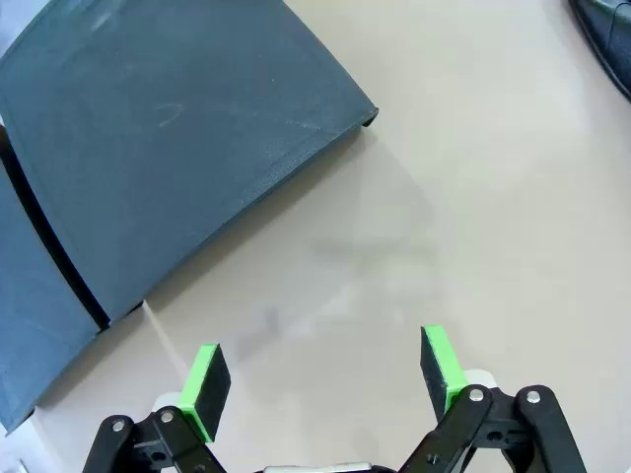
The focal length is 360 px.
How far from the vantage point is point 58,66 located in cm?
19.1

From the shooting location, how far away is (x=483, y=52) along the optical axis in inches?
9.55

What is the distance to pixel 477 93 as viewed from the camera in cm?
24.1

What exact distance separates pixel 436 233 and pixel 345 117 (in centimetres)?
10.3

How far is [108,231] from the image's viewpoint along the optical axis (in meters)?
0.20

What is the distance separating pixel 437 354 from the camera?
11.6 centimetres

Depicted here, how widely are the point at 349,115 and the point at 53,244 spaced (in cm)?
22.1

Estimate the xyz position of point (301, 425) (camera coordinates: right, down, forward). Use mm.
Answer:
(-12, 135, 240)

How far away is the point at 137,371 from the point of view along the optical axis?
0.870 feet

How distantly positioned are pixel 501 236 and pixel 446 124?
91mm

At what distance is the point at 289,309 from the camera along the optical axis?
0.25 metres

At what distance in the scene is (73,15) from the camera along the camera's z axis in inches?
7.36

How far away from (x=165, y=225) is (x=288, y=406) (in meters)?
0.15

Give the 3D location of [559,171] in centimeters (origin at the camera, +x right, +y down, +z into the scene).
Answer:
(18.4, -5.4, 22.5)

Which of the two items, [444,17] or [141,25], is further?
[444,17]

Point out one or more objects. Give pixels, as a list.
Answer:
- shoe [606,25]

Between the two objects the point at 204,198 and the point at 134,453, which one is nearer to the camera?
the point at 134,453

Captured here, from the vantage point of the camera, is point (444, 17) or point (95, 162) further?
point (444, 17)
